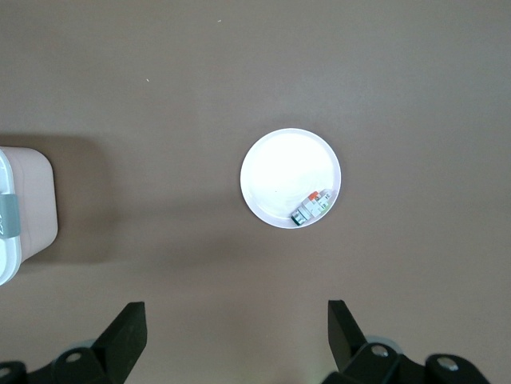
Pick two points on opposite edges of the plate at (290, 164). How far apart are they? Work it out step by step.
Physical size: about 18.5 cm
Edge pixels: (290, 128), (290, 228)
Size in pixels = 228 - 128 = 100 px
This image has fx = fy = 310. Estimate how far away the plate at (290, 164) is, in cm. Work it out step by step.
Depth = focal length * physical size / size in pixels = 310 * 18.5 / 100 = 57.4 cm
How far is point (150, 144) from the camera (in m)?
0.583
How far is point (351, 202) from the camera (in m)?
0.588
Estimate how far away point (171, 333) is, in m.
0.640
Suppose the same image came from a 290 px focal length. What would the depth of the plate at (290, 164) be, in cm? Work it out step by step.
Depth = focal length * physical size / size in pixels = 290 * 18.5 / 100 = 53.6 cm
